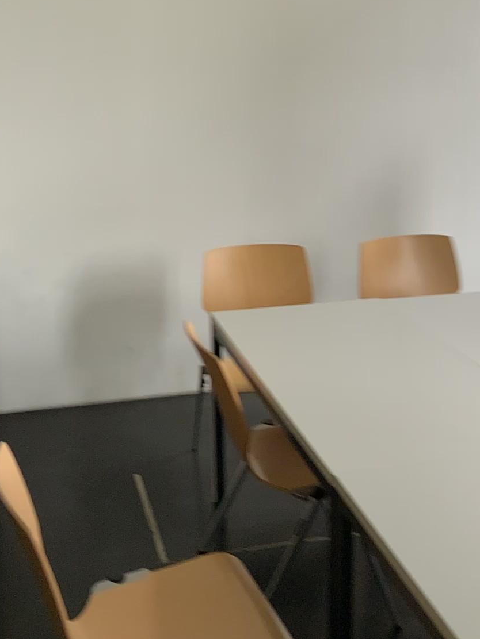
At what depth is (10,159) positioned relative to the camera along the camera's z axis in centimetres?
379

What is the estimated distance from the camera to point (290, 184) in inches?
163

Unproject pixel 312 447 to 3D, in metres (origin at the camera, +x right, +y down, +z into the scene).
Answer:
(0.16, 0.28, 2.04)

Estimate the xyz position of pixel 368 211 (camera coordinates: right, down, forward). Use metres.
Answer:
(0.60, -0.51, 4.27)

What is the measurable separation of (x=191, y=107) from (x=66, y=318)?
1.08 meters

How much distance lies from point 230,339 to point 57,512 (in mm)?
978

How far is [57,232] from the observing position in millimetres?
3934

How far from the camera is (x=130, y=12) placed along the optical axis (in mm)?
3744

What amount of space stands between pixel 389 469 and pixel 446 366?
2.24 ft

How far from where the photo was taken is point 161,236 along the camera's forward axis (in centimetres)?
406

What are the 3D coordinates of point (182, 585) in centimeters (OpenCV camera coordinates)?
(-13, 58, 207)

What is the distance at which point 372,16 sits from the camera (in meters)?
4.02

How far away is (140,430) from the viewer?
3.96 meters

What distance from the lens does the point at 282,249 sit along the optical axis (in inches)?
143

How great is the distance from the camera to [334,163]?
4.17 metres
